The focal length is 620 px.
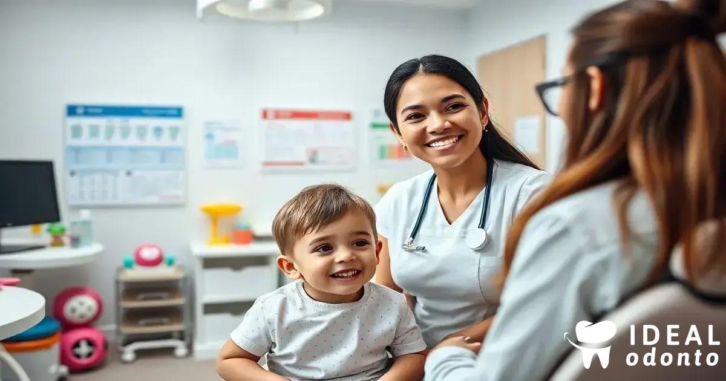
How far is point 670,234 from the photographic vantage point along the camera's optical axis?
0.69 m

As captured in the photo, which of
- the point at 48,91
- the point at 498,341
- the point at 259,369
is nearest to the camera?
the point at 498,341

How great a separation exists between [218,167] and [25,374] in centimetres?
176

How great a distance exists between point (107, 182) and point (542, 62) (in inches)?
108

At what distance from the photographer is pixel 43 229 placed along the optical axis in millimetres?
3820

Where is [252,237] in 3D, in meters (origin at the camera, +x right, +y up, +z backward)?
(-0.73, -0.31, -4.07)

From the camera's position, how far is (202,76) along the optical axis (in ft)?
13.2

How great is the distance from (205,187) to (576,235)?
3557 mm

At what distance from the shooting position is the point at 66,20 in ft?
12.5

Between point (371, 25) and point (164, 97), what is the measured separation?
1486 mm

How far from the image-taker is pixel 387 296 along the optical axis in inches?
55.1

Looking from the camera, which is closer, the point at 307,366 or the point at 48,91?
the point at 307,366

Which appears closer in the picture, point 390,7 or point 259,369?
point 259,369

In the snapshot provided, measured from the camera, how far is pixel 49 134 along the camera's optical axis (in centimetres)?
381

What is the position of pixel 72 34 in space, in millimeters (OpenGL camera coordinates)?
(-1793, 963, -3824)

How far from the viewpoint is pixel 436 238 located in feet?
5.01

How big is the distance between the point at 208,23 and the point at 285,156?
0.99 m

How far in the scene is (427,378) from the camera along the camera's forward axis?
954mm

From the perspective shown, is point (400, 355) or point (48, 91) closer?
point (400, 355)

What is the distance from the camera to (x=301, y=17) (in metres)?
3.16

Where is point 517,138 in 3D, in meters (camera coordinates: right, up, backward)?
(0.98, 0.33, -3.91)

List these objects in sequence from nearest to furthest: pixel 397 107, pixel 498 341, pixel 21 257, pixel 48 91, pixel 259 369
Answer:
pixel 498 341, pixel 259 369, pixel 397 107, pixel 21 257, pixel 48 91

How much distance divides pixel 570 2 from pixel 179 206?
266 cm
